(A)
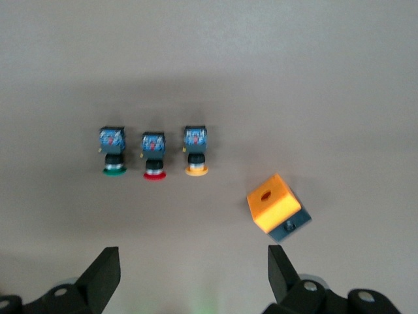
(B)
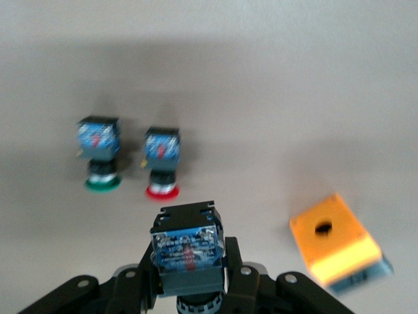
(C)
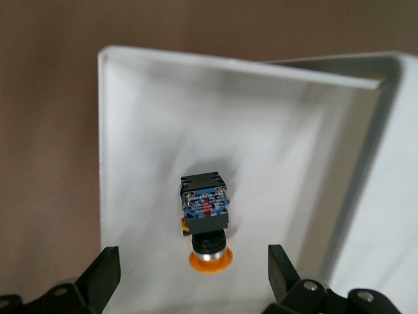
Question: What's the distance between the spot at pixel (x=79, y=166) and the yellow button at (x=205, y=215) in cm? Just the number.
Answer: 30.1

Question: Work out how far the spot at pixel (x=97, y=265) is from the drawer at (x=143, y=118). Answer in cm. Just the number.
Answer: 10.4

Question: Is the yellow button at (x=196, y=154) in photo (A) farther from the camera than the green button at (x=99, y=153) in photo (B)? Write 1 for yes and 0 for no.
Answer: 1

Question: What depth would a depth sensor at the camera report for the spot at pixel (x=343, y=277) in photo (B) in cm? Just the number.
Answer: 27.7

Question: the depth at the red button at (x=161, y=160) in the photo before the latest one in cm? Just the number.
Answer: 27.0

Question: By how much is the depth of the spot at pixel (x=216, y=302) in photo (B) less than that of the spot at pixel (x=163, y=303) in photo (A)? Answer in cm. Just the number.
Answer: 44.7

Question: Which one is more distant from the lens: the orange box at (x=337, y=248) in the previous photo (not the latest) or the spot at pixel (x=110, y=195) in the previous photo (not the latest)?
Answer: spot at pixel (x=110, y=195) in the previous photo (not the latest)

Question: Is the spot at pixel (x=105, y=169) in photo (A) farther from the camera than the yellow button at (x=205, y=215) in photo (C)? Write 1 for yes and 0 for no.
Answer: 1

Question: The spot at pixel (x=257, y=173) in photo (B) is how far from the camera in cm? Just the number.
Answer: 30.8

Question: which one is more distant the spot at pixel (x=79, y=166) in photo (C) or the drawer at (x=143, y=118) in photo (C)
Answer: spot at pixel (x=79, y=166) in photo (C)

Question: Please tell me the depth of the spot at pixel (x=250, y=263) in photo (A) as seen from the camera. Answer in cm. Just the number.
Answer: 54.0

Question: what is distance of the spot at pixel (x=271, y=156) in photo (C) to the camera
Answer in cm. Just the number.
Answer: 21.7

